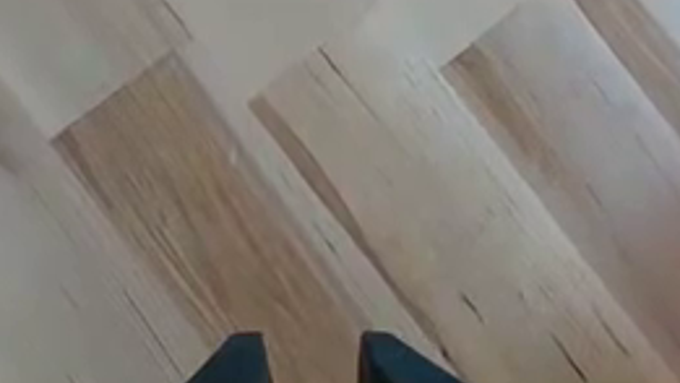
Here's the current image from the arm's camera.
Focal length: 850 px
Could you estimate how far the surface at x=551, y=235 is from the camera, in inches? Its depth is about 8.8 in.
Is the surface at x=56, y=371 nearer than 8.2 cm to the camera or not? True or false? False
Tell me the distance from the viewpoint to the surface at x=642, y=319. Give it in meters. It's roughly 0.228 m from the lens.
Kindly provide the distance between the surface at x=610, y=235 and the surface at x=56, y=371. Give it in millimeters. Just about 144 mm.
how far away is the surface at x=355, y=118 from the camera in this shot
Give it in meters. The depth is 0.214 m.
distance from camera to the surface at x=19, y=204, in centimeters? Approximately 18.8 cm.
